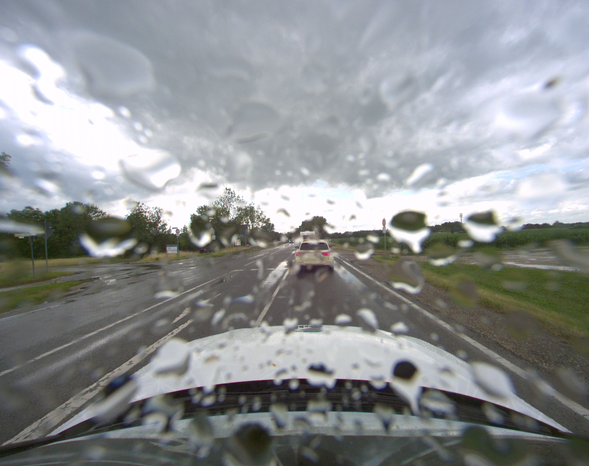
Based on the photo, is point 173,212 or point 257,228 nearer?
point 173,212

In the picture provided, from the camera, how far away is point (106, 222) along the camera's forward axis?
51.0 m

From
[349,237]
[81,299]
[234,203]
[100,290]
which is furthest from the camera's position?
[349,237]

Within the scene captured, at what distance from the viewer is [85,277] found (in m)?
13.4

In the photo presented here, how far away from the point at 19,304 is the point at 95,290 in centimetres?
231

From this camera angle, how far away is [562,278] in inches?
356

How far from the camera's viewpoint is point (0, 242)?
4461cm

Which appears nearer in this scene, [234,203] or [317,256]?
[317,256]

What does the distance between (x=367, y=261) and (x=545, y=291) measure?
8538mm

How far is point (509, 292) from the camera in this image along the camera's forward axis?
288 inches

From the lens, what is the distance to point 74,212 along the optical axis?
152 feet

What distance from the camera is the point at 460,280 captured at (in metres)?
9.54

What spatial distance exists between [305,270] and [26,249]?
64577mm

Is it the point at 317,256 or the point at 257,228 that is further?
the point at 257,228

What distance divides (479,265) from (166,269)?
1211 inches

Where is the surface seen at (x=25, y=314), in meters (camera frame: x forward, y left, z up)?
(6.07, 6.82, -2.05)

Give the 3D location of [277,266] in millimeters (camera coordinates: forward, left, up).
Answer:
(13394, 978, -1891)

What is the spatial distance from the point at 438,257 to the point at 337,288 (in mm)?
16090

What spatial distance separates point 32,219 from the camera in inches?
1864

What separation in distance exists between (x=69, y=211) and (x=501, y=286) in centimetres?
6319

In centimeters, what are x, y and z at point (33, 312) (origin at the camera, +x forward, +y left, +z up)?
(631, 687, -207)

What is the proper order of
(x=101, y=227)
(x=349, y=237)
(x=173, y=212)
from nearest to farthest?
(x=173, y=212)
(x=101, y=227)
(x=349, y=237)

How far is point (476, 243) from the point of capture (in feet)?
85.5
